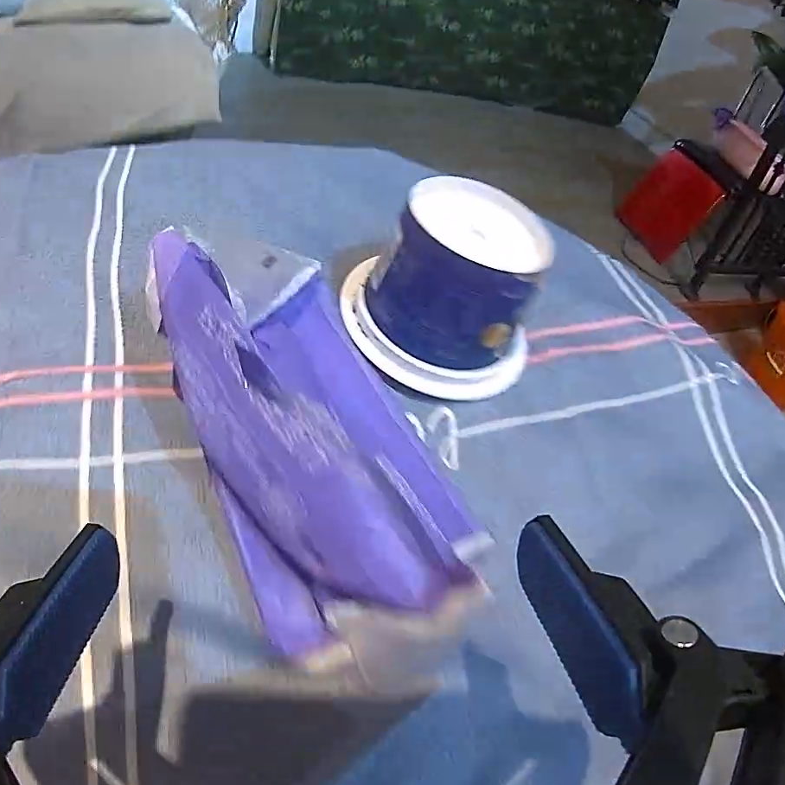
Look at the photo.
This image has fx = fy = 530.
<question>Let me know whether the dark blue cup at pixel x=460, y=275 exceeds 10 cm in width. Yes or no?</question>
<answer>no</answer>
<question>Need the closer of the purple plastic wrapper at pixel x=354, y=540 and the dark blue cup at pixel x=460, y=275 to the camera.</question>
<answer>Pretty sure it's the purple plastic wrapper.</answer>
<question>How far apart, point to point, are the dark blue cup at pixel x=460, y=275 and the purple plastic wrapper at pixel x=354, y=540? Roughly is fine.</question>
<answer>4 in or so.</answer>
